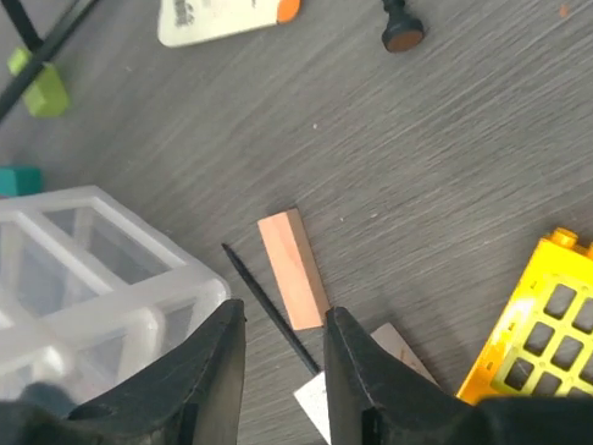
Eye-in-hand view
What is the camera-frame offset (left/right, up/down, forward/back) of the thin black stick at (232, 256) relative to the red-and-yellow block at (559, 351)?
=> Left 176 millimeters / up 47 millimeters / forward 110 millimeters.
The tan wooden block at (282, 231) is the goal: which vertical direction on screen gets the red-and-yellow block at (559, 351) there?
=> Up.
Would a person carrying the tan wooden block at (282, 231) over to the red-and-yellow block at (559, 351) have to move it toward the right or the left side of the photo?
=> Right.
Based on the photo, is the tan wooden block at (282, 231) too wide to grip with fingers that open to 52 millimeters? Yes or no?
=> No.
